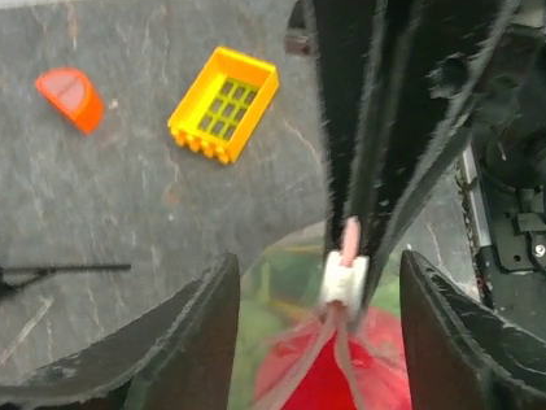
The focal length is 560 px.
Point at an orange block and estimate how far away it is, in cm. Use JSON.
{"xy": [66, 87], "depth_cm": 53.9}
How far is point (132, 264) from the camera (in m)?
0.497
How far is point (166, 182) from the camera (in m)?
0.529
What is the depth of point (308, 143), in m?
0.541
